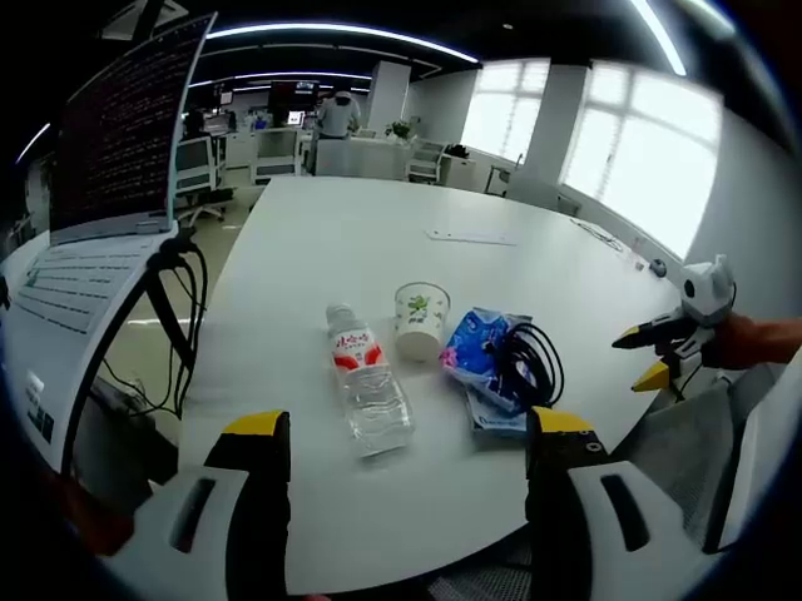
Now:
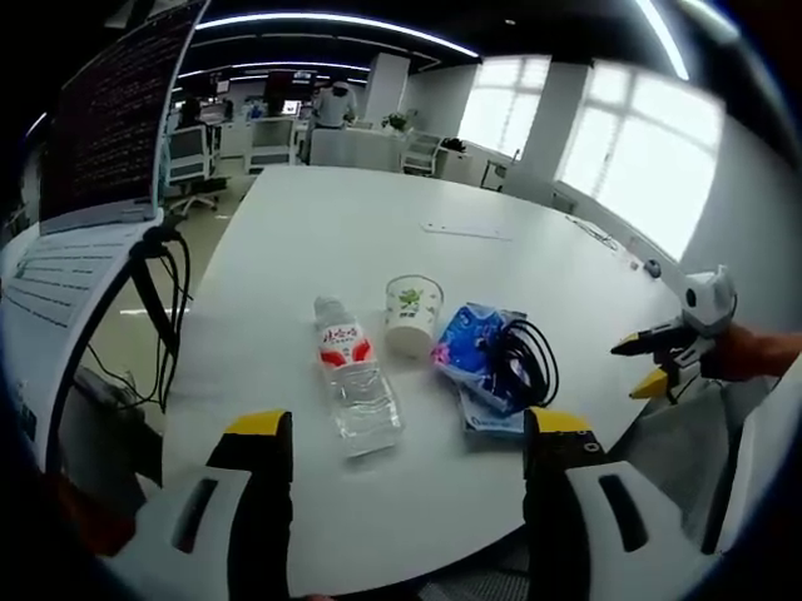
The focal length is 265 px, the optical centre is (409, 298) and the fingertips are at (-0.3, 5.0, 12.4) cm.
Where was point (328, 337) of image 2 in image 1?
[341, 343]
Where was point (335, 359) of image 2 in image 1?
[348, 364]
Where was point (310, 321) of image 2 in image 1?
[322, 328]
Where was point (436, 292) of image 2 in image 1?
[443, 298]
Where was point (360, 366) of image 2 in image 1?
[371, 370]
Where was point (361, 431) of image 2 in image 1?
[374, 431]
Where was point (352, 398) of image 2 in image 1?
[365, 400]
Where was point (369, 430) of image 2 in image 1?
[381, 430]
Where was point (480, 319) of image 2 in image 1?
[486, 324]
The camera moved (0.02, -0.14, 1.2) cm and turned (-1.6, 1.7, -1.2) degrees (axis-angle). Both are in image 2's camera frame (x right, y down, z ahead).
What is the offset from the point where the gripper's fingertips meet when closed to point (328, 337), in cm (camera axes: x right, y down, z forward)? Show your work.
Same point in image 1: (341, 343)
Lens distortion: small
With the camera's turn undone = (341, 343) rotated by (1.6, -1.7, 1.2) degrees = (332, 334)
Disparity in x = 332 − 328 = 4 px, too small to triangulate
Depth by eye ≈ 23.1 cm
Right of the camera ≈ -7.3 cm
Down from the camera ≈ 3.5 cm
From the fingertips = (right, down, depth) − fingertips = (-7.3, 3.5, 23.1) − (-0.3, 5.0, 12.4) = (-7.0, -1.5, 10.7) cm
Is that point where the fingertips would close? no
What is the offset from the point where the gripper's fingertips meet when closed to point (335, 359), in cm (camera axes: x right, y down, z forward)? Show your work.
Same point in image 1: (348, 364)
Lens distortion: small
With the camera's turn undone = (348, 364) rotated by (1.6, -1.7, 1.2) degrees = (339, 355)
Disparity in x = 339 − 335 = 4 px, too small to triangulate
Depth by eye ≈ 21.6 cm
Right of the camera ≈ -6.3 cm
Down from the camera ≈ 5.2 cm
From the fingertips = (right, down, depth) − fingertips = (-6.3, 5.2, 21.6) − (-0.3, 5.0, 12.4) = (-6.0, 0.2, 9.2) cm
Is that point where the fingertips would close? no
